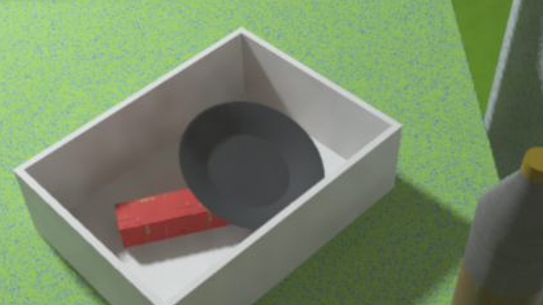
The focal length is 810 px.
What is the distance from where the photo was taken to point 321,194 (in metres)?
0.988

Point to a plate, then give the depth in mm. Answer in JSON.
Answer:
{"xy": [247, 161], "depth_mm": 1091}

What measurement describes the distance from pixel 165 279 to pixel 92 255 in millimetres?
121

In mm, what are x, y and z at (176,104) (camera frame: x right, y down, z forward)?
(-138, -69, 1169)

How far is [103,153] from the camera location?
3.634 ft

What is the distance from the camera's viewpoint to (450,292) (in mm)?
1018

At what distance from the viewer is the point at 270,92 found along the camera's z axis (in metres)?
1.224

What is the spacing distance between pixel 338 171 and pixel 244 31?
306mm

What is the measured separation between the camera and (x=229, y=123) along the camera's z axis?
110.9 centimetres

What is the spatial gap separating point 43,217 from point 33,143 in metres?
0.221

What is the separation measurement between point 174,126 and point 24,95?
0.915 feet

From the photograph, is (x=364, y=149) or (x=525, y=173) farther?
(x=364, y=149)

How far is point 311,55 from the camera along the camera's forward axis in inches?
52.85

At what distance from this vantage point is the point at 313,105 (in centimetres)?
115.9

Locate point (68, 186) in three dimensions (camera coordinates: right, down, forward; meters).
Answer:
(-0.277, 0.046, 1.089)

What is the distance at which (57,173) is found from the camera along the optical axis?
1061 millimetres

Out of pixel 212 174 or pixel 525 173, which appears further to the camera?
pixel 212 174

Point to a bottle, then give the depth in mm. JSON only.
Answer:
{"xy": [507, 265], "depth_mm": 797}
